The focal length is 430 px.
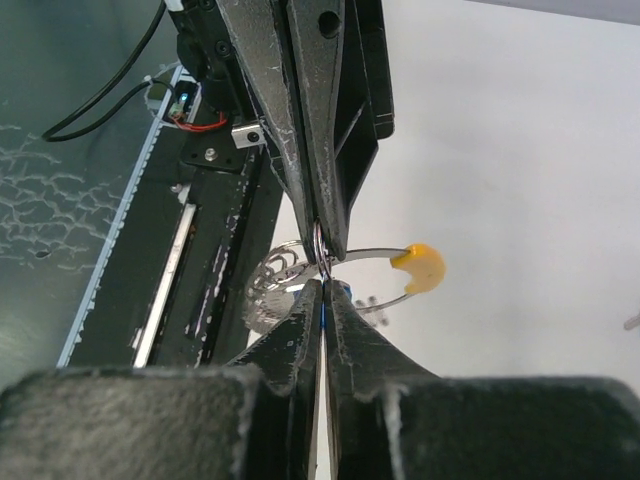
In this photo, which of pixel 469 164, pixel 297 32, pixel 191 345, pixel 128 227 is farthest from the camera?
pixel 469 164

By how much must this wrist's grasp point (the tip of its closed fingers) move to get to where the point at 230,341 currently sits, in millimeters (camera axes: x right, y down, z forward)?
(-88, 82, 271)

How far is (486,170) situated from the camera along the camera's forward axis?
1.608ft

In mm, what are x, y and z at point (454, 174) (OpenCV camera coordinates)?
(154, -75, 487)

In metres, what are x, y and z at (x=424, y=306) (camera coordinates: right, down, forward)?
(0.104, 0.066, 0.427)

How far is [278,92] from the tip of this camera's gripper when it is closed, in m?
0.071

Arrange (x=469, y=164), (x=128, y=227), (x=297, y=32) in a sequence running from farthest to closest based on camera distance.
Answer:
1. (x=469, y=164)
2. (x=128, y=227)
3. (x=297, y=32)

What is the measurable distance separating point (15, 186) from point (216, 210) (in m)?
0.222

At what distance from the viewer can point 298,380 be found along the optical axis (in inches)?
2.71

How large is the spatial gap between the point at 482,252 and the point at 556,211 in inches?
4.06

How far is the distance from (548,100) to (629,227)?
0.601 ft

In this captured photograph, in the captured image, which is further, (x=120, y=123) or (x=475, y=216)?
(x=120, y=123)

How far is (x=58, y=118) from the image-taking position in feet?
1.658

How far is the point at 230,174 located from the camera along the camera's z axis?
48.0cm

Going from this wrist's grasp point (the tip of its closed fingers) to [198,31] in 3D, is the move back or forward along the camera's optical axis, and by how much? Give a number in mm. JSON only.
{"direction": "forward", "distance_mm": 225}

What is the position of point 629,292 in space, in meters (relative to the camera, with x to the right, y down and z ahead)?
(0.320, 0.054, 0.434)

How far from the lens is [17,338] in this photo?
1.339 ft

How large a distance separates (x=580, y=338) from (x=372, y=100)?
36.0 centimetres

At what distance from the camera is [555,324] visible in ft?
1.383

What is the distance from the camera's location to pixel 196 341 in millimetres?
411

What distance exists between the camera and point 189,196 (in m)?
0.468

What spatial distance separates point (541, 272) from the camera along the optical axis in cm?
44.3

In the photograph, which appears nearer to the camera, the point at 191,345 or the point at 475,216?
the point at 191,345

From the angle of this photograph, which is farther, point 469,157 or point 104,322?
point 469,157

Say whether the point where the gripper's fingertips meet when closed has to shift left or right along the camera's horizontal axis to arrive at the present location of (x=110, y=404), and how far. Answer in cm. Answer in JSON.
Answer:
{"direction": "left", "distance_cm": 1.7}

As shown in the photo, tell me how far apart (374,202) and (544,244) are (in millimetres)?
187

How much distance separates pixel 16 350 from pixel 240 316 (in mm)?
209
